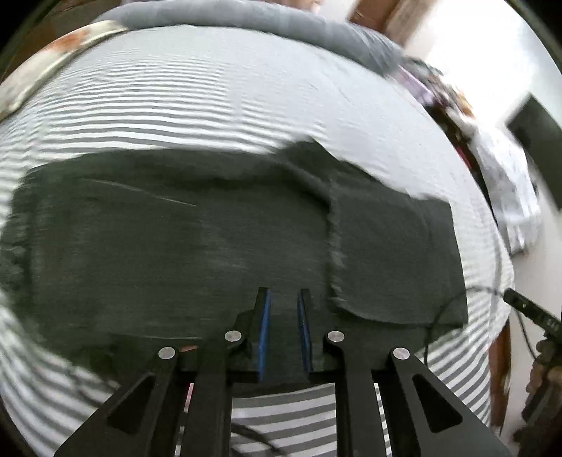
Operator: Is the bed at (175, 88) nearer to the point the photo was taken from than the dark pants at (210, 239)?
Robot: No
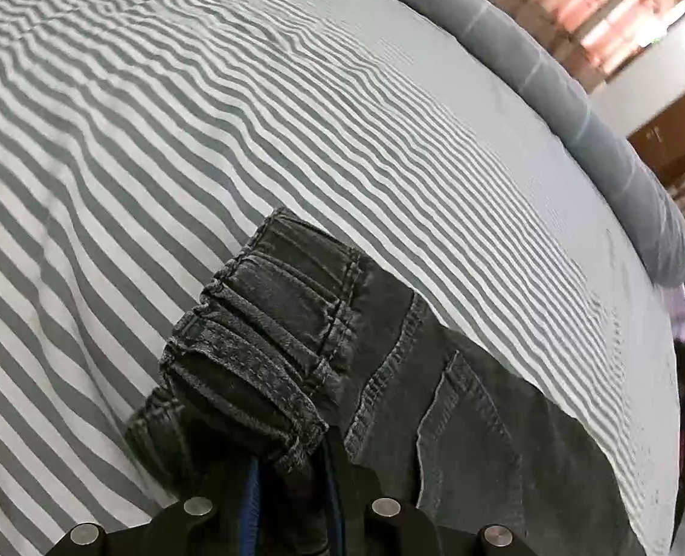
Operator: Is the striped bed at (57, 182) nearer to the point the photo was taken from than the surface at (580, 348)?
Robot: Yes
